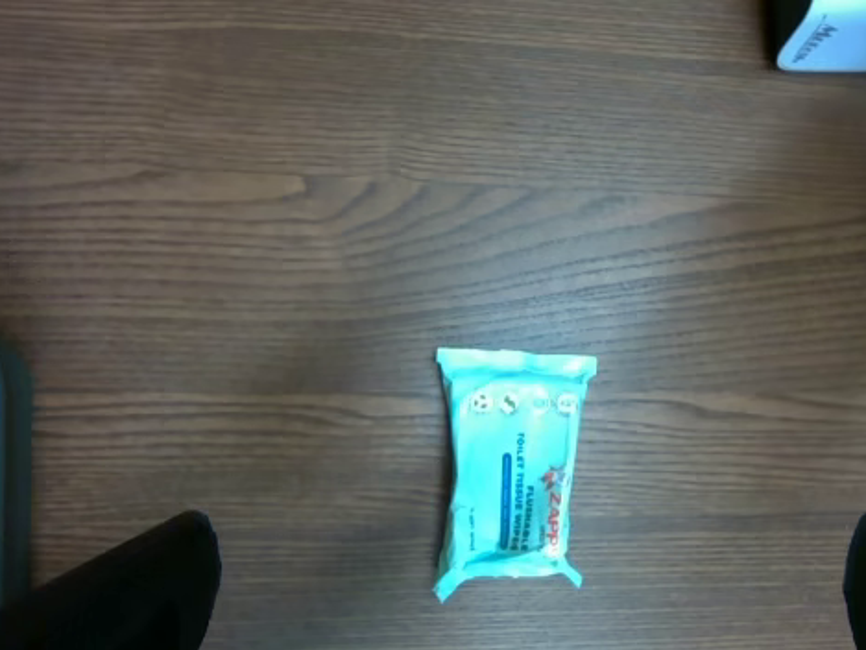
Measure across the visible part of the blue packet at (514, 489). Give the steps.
True size ≈ 12.0 cm
Endpoints: (514, 577), (516, 352)
Size in the image = √((516 − 514)² + (577 − 352)²) = 225 px
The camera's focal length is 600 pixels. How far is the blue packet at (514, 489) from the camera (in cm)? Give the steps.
Depth = focal length × true size / size in the image = 600 × 12.0 / 225 = 32.0 cm
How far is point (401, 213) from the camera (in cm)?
34.3
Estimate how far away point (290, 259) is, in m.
0.331
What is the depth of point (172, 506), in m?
0.311
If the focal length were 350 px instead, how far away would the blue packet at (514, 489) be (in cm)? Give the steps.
Depth = focal length × true size / size in the image = 350 × 12.0 / 225 = 18.7 cm
